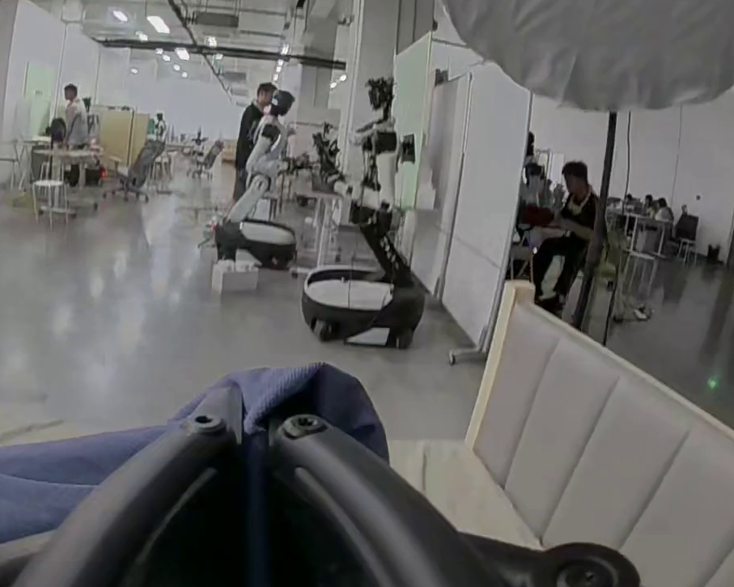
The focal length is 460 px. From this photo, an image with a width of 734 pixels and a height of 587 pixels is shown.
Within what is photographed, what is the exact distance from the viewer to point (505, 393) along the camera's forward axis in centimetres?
94.5

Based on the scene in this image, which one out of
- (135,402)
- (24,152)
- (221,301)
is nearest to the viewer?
(135,402)

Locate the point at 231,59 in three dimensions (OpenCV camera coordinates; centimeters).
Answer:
(-196.6, -353.2, 609.9)

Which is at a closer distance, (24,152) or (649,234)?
(24,152)

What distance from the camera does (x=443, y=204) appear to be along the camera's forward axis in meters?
3.571

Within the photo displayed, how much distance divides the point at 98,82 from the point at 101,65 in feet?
0.930

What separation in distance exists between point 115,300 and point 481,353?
7.588 ft

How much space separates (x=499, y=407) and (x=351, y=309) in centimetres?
163.8

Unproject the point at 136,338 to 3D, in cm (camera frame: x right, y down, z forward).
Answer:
(-122.6, 28.6, 228.0)

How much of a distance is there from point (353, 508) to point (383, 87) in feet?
8.746

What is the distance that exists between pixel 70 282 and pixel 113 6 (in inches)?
220.28

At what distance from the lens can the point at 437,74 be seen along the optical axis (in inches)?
153.96

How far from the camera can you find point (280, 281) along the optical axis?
3.667 meters

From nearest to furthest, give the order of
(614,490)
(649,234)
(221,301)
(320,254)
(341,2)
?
(614,490)
(221,301)
(320,254)
(341,2)
(649,234)

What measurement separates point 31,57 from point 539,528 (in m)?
7.825

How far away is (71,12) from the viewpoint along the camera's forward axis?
211.92 inches

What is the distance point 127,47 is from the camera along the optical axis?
5.587 m

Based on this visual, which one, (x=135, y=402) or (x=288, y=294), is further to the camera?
(x=288, y=294)

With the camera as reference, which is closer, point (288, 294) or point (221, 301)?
point (221, 301)

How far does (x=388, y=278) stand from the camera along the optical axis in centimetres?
277.7

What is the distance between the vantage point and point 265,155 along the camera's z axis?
3.655 m

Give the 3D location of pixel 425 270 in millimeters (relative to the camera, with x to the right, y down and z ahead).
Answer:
(485, -177, 3823)

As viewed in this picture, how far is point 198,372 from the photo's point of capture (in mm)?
2115
